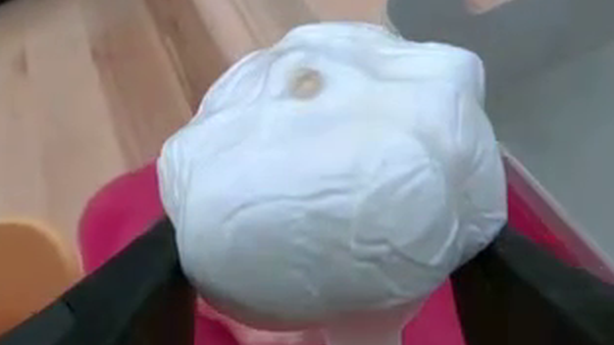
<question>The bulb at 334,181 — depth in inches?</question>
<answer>3.3</answer>
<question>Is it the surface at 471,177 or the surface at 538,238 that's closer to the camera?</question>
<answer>surface at 471,177</answer>
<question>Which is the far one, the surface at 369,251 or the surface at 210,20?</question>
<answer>surface at 210,20</answer>
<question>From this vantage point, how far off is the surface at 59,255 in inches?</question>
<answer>7.8</answer>
